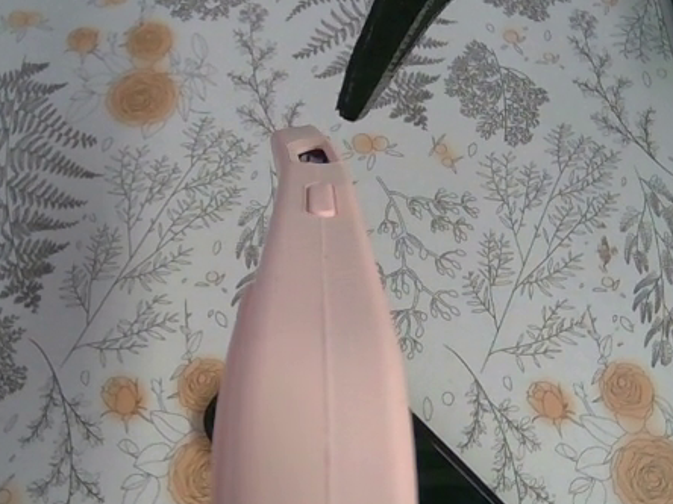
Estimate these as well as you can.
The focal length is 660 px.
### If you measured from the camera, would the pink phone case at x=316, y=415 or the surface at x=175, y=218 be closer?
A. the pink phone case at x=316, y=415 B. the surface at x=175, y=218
A. the pink phone case at x=316, y=415

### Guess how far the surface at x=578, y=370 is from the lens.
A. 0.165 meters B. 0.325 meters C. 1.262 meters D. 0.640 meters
B. 0.325 meters

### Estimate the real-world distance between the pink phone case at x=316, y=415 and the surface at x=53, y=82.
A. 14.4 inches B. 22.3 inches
A. 14.4 inches

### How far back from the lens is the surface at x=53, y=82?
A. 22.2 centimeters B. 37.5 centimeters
B. 37.5 centimeters

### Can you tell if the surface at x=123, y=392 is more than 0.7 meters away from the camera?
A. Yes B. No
B. No

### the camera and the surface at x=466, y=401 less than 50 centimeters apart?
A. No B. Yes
B. Yes

